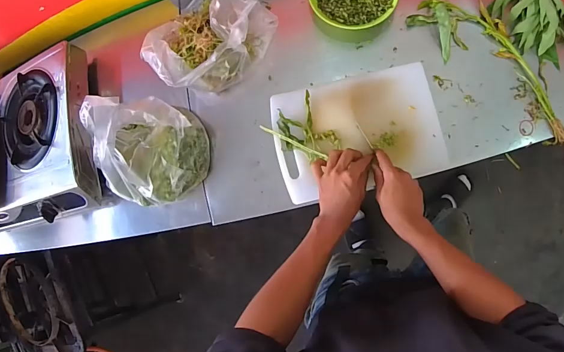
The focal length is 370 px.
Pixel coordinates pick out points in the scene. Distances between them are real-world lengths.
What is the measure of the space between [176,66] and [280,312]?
0.486 meters

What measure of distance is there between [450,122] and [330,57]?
0.268m

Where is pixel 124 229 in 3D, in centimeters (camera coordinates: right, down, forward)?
(-35.1, 12.6, 75.6)

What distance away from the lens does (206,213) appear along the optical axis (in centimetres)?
72.8

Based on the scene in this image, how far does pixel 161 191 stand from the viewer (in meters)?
0.719

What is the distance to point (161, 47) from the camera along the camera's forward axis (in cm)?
66.2

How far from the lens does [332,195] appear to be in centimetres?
60.2

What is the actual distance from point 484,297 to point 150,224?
0.638 metres

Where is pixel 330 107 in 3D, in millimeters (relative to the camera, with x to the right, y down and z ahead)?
(91, -129, 680)

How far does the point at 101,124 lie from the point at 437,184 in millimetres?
1240

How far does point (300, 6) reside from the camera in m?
0.709

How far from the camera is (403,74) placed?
661 millimetres

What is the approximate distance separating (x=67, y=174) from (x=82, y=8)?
386mm

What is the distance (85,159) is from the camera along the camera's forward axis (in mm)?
727

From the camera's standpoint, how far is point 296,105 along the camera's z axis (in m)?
0.691

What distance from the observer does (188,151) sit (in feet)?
2.236

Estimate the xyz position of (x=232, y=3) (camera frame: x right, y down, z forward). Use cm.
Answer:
(-10.8, -32.8, 65.5)

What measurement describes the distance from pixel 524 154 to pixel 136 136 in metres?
1.443
